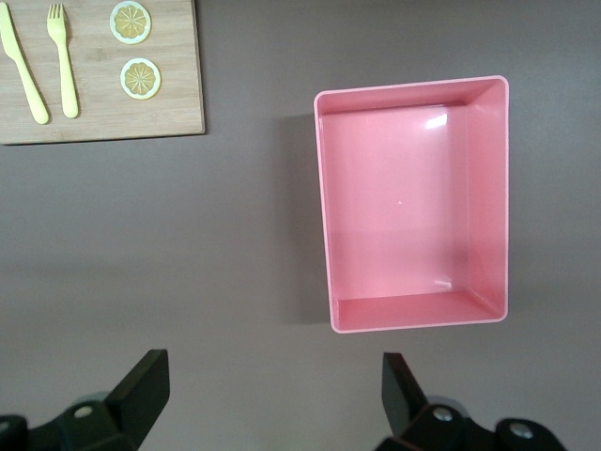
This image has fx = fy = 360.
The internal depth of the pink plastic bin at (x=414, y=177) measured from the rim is 9.8 cm.
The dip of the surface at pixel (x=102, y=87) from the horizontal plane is 1 deg.
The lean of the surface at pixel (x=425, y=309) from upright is 2 deg.
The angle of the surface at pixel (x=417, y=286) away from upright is 90 deg.
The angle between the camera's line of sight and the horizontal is 81 deg.
